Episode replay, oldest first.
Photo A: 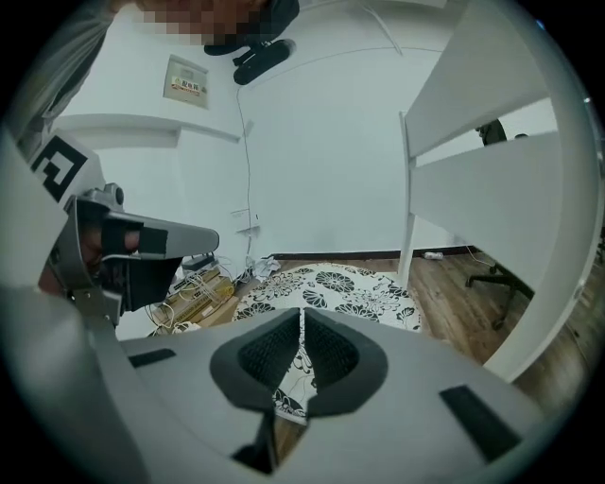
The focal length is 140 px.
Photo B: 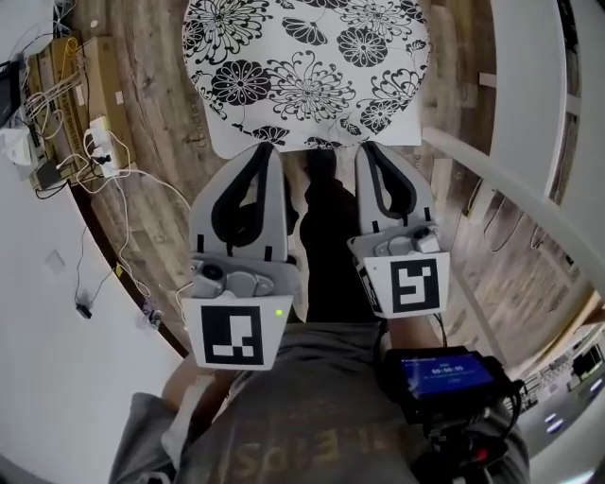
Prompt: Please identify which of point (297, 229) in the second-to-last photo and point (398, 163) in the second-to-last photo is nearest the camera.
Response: Point (398, 163) in the second-to-last photo

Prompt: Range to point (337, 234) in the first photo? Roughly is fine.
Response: ~1.31 meters

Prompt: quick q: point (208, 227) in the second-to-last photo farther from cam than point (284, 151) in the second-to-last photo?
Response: Nope

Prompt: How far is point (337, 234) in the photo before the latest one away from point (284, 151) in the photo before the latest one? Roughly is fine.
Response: ~0.94 meters

